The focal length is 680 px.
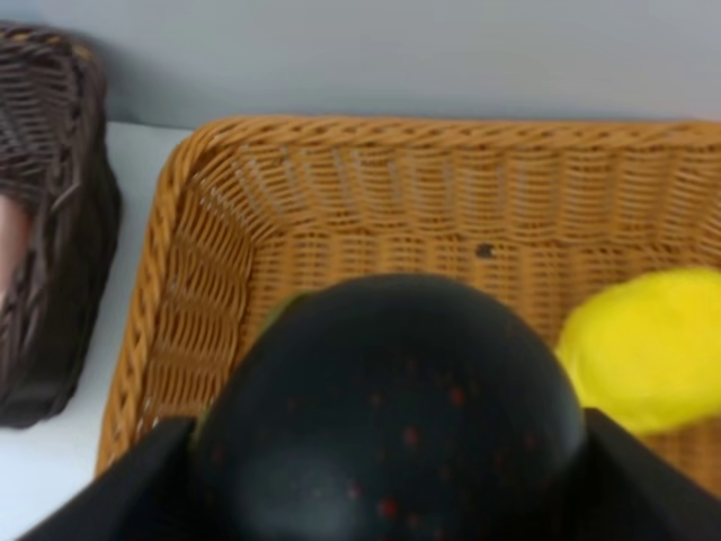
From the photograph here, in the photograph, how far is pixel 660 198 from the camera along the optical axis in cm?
33.5

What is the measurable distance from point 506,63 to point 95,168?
0.200 m

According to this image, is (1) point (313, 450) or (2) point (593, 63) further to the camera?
(2) point (593, 63)

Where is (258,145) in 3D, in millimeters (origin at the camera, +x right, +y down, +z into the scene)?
(-50, -63, 331)

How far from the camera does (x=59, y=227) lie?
303mm

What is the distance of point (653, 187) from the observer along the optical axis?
330 mm

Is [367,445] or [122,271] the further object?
[122,271]

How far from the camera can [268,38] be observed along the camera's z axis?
0.337 m

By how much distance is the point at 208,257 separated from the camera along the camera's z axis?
33.5 cm

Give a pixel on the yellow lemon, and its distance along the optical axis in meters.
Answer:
(648, 344), 0.291 meters

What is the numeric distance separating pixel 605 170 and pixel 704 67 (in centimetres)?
6.0

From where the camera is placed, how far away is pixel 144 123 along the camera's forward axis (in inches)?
16.49

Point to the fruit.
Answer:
(394, 395)

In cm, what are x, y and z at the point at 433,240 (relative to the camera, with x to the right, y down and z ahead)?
(4.0, -1.9, 36.8)

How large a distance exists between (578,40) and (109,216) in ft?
0.818

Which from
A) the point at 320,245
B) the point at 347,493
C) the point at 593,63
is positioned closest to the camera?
the point at 347,493

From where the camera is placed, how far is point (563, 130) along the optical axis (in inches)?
12.59

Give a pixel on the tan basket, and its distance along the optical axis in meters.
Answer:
[170, 237], 0.306 meters

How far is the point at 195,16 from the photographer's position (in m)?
0.335

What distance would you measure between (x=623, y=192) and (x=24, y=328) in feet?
0.923
